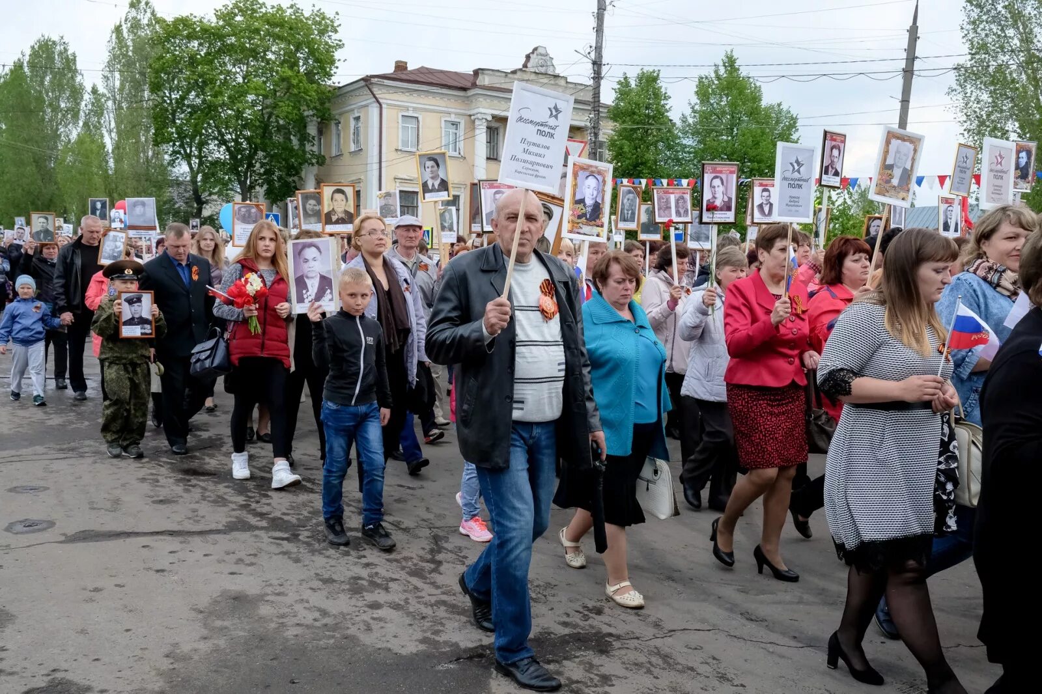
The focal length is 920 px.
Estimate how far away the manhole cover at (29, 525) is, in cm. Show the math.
Endpoints: (4, 528), (55, 524)
Actual size ≈ 31.8 cm
Apparent size = √((55 − 4)² + (528 − 524)²) = 51 px
Depth = focal length × actual size / apparent size = 920 × 31.8 / 51 = 573.6 cm
